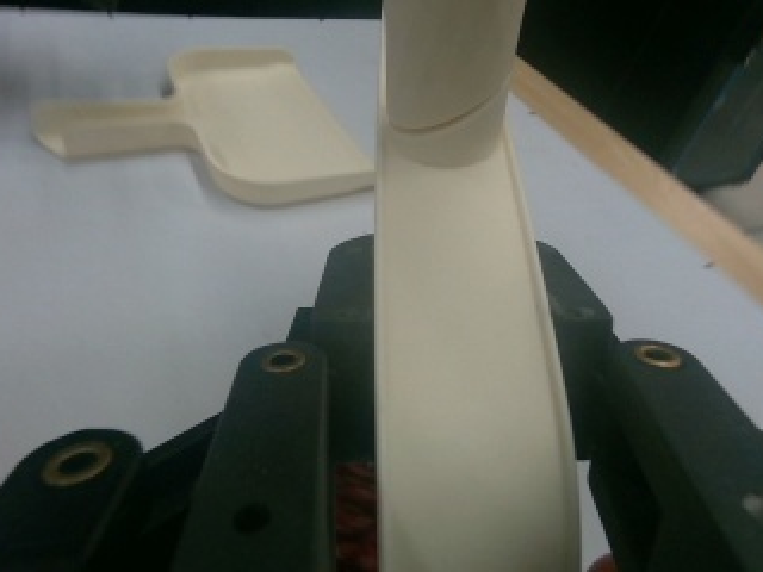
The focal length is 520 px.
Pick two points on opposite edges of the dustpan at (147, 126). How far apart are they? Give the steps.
Real size ≈ 18.2 cm
Opposite edges: (34, 126), (337, 126)
Apparent size = 337 - 34 = 303 px
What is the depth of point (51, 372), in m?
0.203
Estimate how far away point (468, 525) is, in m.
0.062
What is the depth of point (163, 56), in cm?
40.2
